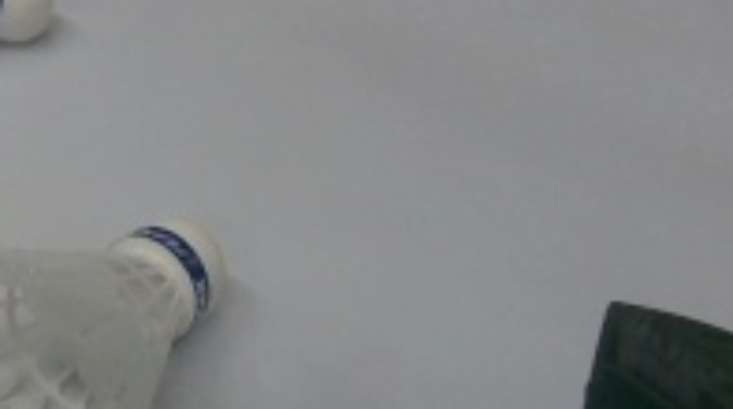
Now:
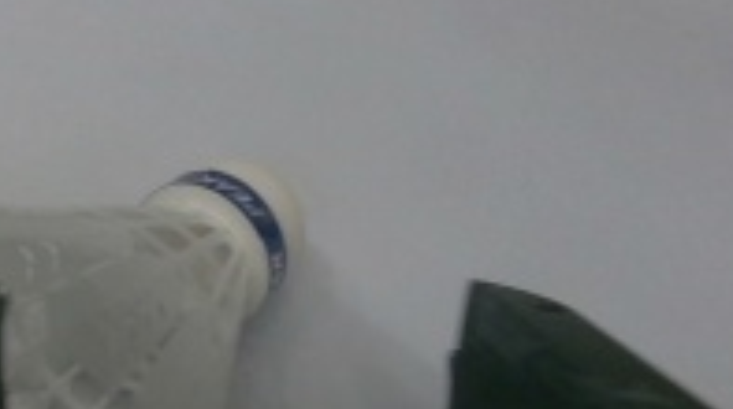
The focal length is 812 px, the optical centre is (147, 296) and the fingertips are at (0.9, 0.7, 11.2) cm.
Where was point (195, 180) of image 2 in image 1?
[141, 233]
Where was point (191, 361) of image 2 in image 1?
[128, 355]
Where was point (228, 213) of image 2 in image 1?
[163, 255]
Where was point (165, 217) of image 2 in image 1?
[117, 257]
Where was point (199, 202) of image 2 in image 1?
[143, 249]
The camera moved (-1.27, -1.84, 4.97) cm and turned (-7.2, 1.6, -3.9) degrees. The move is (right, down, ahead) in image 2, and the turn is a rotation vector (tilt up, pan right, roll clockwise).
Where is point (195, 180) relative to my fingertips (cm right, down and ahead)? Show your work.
In image 1: (141, 233)
Lens distortion: small
With the camera's turn undone = (141, 233) rotated by (7.2, -1.6, 3.9) degrees = (126, 128)
Shift in x = 126 - 195 = -69 px
Pixels from centre = 126 - 147 = -21 px
Depth = (focal length * move right - pixels from centre * move ahead) / shift = (812 * (-1.27) - (-21) * 4.97) / (-69) = (-1031.24 - (-104.37)) / (-69) = -926.87 / (-69) = 13.4 cm
Right of the camera = (x - centre x) * depth / focal length = (195 - 147) * 13.4 / 812 = 0.8 cm
Down from the camera = (y - centre y) * depth / focal length = (180 - 296) * 13.4 / 812 = -1.9 cm
From the fingertips = (right, down, depth) - fingertips = (0.8, -1.9, 13.4) - (0.9, 0.7, 11.2) = (-0.1, -2.6, 2.2) cm
Between the fingers? no
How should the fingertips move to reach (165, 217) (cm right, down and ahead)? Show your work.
In image 1: (117, 257)
Lens distortion: small
With the camera's turn undone = (117, 257) rotated by (7.2, -1.6, 3.9) degrees = (100, 151)
Shift in y = 151 - 217 = -66 px
Pixels from centre = 151 - 296 = -145 px
Depth = (focal length * move down - pixels from centre * move ahead) / shift = (812 * (-1.84) - (-145) * 4.97) / (-66) = (-1494.08 - (-720.65)) / (-66) = -773.43 / (-66) = 11.7 cm
Right of the camera = (x - centre x) * depth / focal length = (165 - 147) * 11.7 / 812 = 0.3 cm
Down from the camera = (y - centre y) * depth / focal length = (217 - 296) * 11.7 / 812 = -1.1 cm
From the fingertips = (right, down, depth) - fingertips = (0.3, -1.1, 11.7) - (0.9, 0.7, 11.2) = (-0.6, -1.8, 0.5) cm
Between the fingers? maybe
